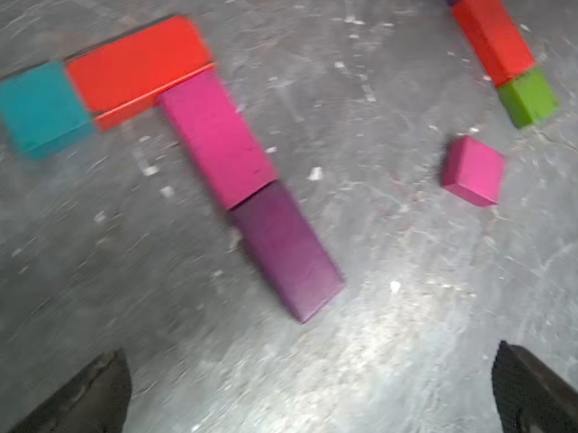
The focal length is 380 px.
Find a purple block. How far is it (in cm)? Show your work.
Location: (299, 270)
Edges: (252, 195), (322, 305)
Span in the image = √((322 - 252)² + (305 - 195)²) = 130 px
Real span ≈ 6.0 cm
Distance = focal length · real span / span in the image = 380 · 6.0 / 130 = 17.5 cm
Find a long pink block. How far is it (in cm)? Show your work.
Location: (228, 154)
Edges: (183, 81), (252, 194)
Span in the image = √((252 - 183)² + (194 - 81)²) = 132 px
Real span ≈ 6.1 cm
Distance = focal length · real span / span in the image = 380 · 6.1 / 132 = 17.6 cm
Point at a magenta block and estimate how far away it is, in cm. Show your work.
Location: (470, 178)
Edges: (467, 200), (481, 142)
Span in the image = √((481 - 467)² + (200 - 142)²) = 60 px
Real span ≈ 3.4 cm
Distance = focal length · real span / span in the image = 380 · 3.4 / 60 = 21.5 cm
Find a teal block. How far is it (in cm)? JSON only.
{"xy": [34, 99], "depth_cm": 16.2}
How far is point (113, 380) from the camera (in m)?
0.089
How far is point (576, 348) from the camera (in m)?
0.239
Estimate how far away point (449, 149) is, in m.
0.242
